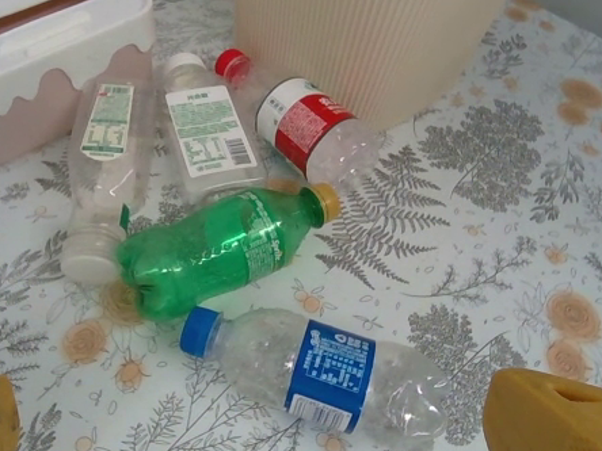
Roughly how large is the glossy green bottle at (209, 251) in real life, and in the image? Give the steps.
Real size ≈ 15.9 cm
Edge pixels: (132, 287), (336, 193)
Size in pixels = √((336 - 132)² + (287 - 193)²) = 225 px
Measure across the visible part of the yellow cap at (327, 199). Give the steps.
Real size ≈ 2.8 cm
Edge pixels: (321, 183), (335, 218)
Size in pixels = √((335 - 321)² + (218 - 183)²) = 38 px
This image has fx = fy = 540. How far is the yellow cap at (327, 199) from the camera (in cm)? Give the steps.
Distance = focal length × real size / size in pixels = 540 × 2.8 / 38 = 39.8 cm
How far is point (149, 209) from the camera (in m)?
0.422
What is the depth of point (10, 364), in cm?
33.9
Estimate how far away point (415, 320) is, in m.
0.382
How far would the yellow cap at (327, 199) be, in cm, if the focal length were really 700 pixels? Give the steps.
Distance = focal length × real size / size in pixels = 700 × 2.8 / 38 = 51.6 cm
